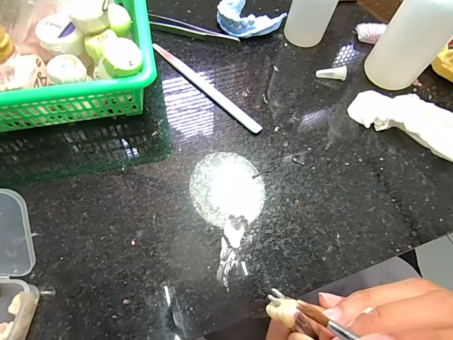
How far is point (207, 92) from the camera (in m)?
0.255
